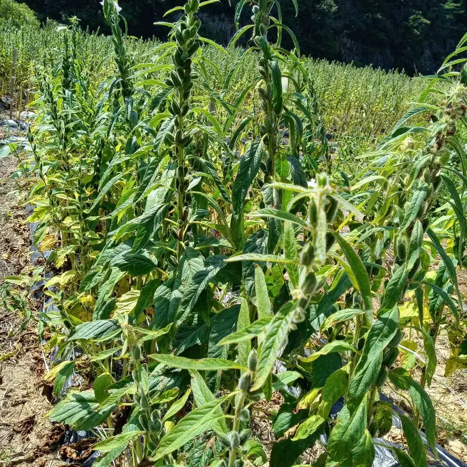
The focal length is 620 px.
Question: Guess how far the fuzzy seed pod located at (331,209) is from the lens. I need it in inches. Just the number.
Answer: 22.5

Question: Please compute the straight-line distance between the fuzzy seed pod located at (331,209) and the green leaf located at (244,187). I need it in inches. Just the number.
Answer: 11.4

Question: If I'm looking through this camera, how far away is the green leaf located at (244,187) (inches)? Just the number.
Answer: 33.4

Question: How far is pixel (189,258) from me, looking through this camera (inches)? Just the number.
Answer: 34.9

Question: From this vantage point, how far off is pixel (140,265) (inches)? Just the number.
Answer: 36.4

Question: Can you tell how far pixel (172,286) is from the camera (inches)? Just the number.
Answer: 35.1

